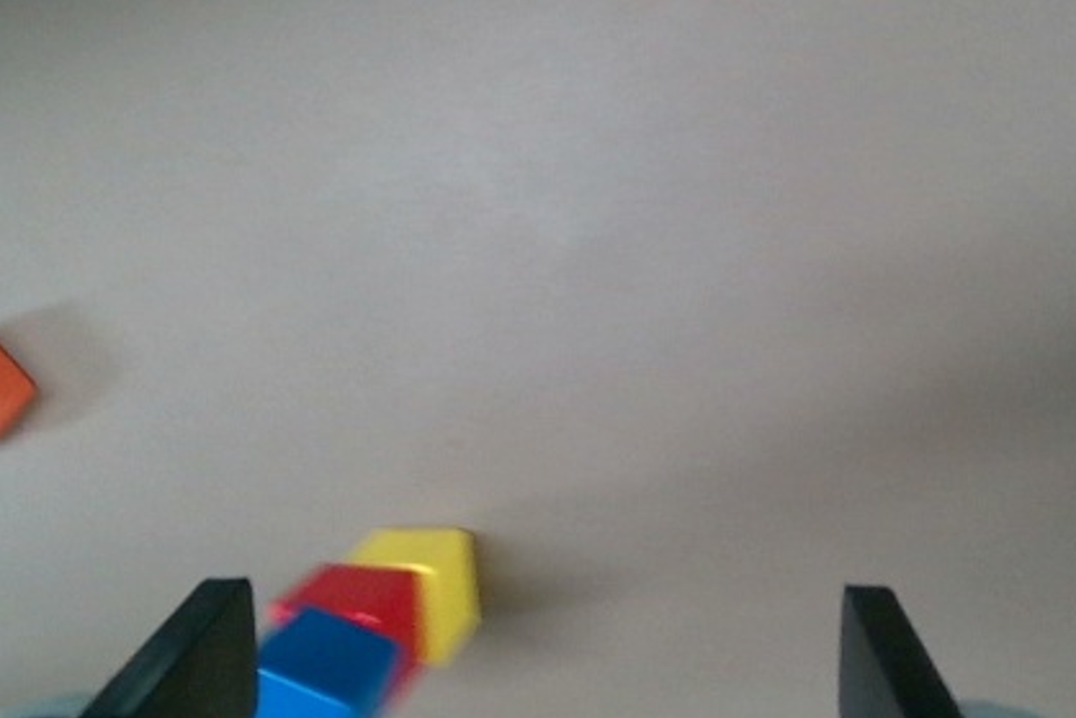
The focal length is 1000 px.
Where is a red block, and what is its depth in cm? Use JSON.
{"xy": [374, 598], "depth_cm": 42.4}
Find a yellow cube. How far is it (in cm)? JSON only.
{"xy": [431, 552], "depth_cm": 48.3}
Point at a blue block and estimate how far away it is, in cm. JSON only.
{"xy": [323, 667], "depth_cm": 37.5}
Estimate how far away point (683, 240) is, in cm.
47.5
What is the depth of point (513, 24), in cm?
48.2
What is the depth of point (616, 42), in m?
0.473
